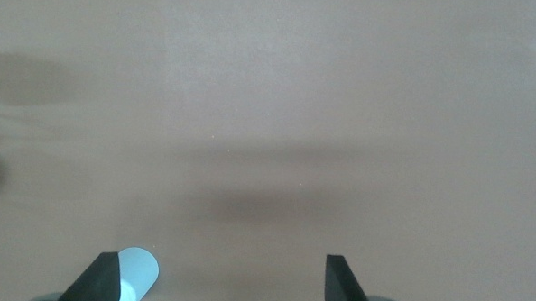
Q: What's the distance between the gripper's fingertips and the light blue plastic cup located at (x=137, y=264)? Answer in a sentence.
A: The straight-line distance between the gripper tips and the light blue plastic cup located at (x=137, y=264) is 0.424 m.
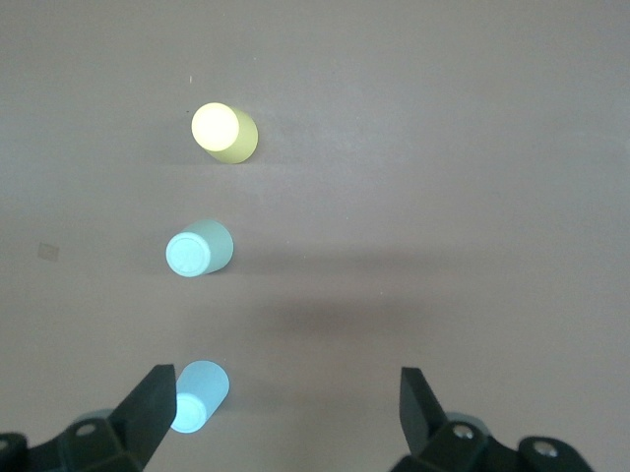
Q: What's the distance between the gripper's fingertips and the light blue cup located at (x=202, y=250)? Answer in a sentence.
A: The straight-line distance between the gripper tips and the light blue cup located at (x=202, y=250) is 0.332 m.
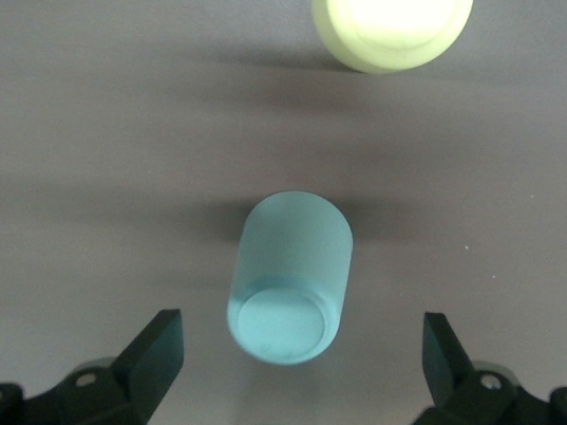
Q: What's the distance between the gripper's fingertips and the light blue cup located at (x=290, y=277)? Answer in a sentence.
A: The straight-line distance between the gripper tips and the light blue cup located at (x=290, y=277) is 0.034 m.
